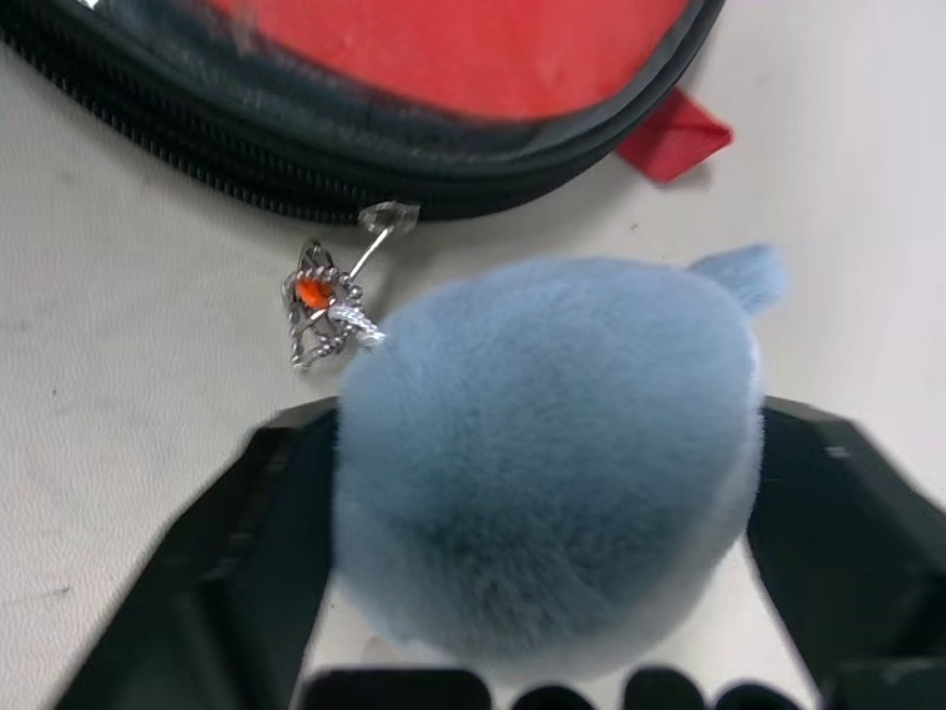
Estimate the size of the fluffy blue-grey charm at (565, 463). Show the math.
Physical size ≈ 6.0 cm
Opposite edges: (338, 473), (759, 456)
Apparent size = √((759 - 338)² + (473 - 456)²) = 421 px
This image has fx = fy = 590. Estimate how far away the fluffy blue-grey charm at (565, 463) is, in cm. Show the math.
Depth = focal length · physical size / apparent size = 590 · 6.0 / 421 = 8.4 cm
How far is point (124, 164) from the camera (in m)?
0.12
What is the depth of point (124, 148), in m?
0.12
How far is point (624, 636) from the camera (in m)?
0.08
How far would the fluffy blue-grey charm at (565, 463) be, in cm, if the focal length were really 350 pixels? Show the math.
Depth = focal length · physical size / apparent size = 350 · 6.0 / 421 = 5.0 cm
